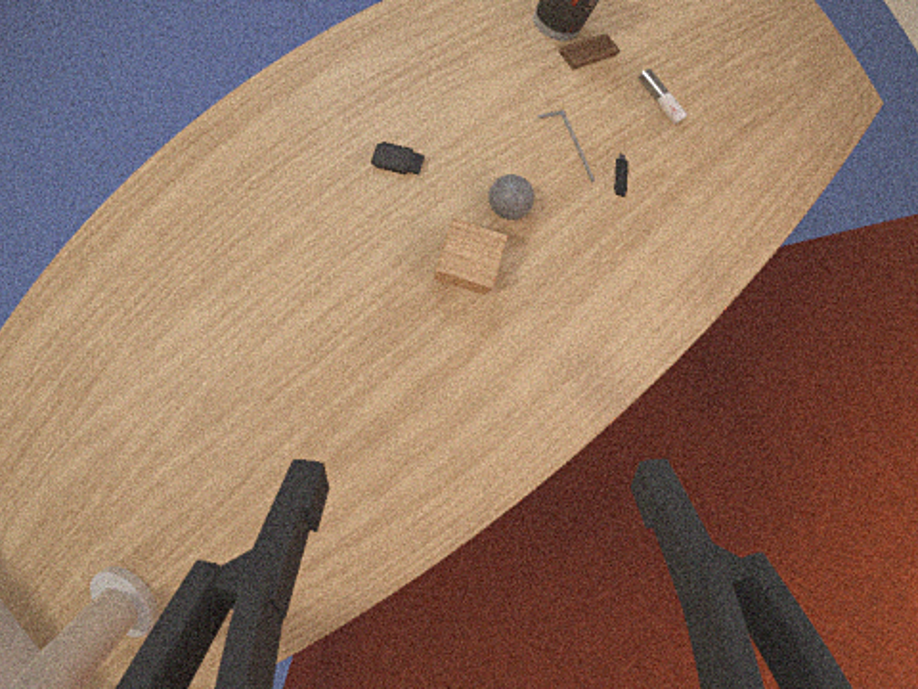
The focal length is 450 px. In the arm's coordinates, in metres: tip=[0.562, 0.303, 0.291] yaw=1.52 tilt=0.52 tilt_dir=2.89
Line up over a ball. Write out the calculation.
Ball: at (511, 196)
Where the gripper would land: (428, 389)
Offset right in the picture ≈ 0.065 m
Offset up in the picture ≈ 0.170 m
Picture right, in the arm's axes = (cos(yaw), sin(yaw)) = (cos(1.52), sin(1.52)) = (0.051, 0.999)
Picture up, in the arm's axes = (-sin(yaw), cos(yaw)) = (-0.999, 0.051)
Move = offset right × picture right + offset up × picture up = 0.065 × (0.051, 0.999) + 0.170 × (-0.999, 0.051) = (-0.167, 0.074) m
New position = tip + move = (0.562, 0.303) + (-0.167, 0.074) = (0.395, 0.377) m
Distance to move = √((-0.167)² + 0.074²) = 0.183 m
Lined up already (within 0.02 m)? 0.183 ≥ 0.02, so no
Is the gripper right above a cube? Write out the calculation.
Cube: at (471, 257)
Where the gripper would land: (428, 389)
Offset right in the picture ≈ 0.030 m
Offset up in the picture ≈ 0.112 m
Picture right, in the arm's axes = (cos(yaw), sin(yaw)) = (cos(1.52), sin(1.52)) = (0.051, 0.999)
Picture up, in the arm's axes = (-sin(yaw), cos(yaw)) = (-0.999, 0.051)
Move = offset right × picture right + offset up × picture up = 0.030 × (0.051, 0.999) + 0.112 × (-0.999, 0.051) = (-0.110, 0.036) m
New position = tip + move = (0.562, 0.303) + (-0.110, 0.036) = (0.452, 0.339) m
Distance to move = √((-0.110)² + 0.036²) = 0.116 m
Lined up (within 0.02 m)? 0.116 ≥ 0.02, so no
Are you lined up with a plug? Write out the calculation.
Plug: at (396, 159)
Where the gripper would land: (428, 389)
Offset right in the picture ≈ -0.035 m
Offset up in the picture ≈ 0.212 m
Picture right, in the arm's axes = (cos(yaw), sin(yaw)) = (cos(1.52), sin(1.52)) = (0.051, 0.999)
Picture up, in the arm's axes = (-sin(yaw), cos(yaw)) = (-0.999, 0.051)
Move = offset right × picture right + offset up × picture up = -0.035 × (0.051, 0.999) + 0.212 × (-0.999, 0.051) = (-0.214, -0.024) m
New position = tip + move = (0.562, 0.303) + (-0.214, -0.024) = (0.348, 0.279) m
Distance to move = √((-0.214)² + (-0.024)²) = 0.215 m
Lined up (within 0.02 m)? 0.215 ≥ 0.02, so no
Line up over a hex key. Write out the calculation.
Hex key: at (574, 138)
Where the gripper would land: (428, 389)
Offset right in the picture ≈ 0.144 m
Offset up in the picture ≈ 0.254 m
Picture right, in the arm's axes = (cos(yaw), sin(yaw)) = (cos(1.52), sin(1.52)) = (0.051, 0.999)
Picture up, in the arm's axes = (-sin(yaw), cos(yaw)) = (-0.999, 0.051)
Move = offset right × picture right + offset up × picture up = 0.144 × (0.051, 0.999) + 0.254 × (-0.999, 0.051) = (-0.246, 0.157) m
New position = tip + move = (0.562, 0.303) + (-0.246, 0.157) = (0.316, 0.460) m
Distance to move = √((-0.246)² + 0.157²) = 0.292 m
Lined up already (within 0.02 m)? 0.292 ≥ 0.02, so no
